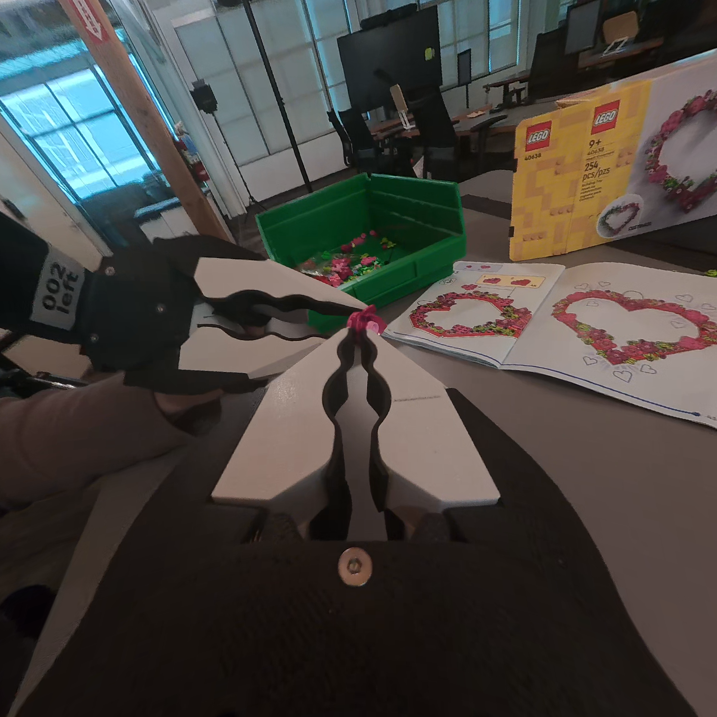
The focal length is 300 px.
How far does the camera sit from point (x=560, y=226)?
33.0 cm
In this picture, how far from the camera is point (x=88, y=287)?
17.0 cm
What distance separates point (x=271, y=26) from the camera?
495.3 cm
Work out how far point (x=19, y=182) is from the camera's viewpoint.
257.8 cm
Estimate the distance between the camera and point (x=330, y=260).
50.5 cm
Tell me the distance between the camera and point (x=47, y=142).
354.9 cm
what is distance of point (x=656, y=621) to the camera
12.4 cm
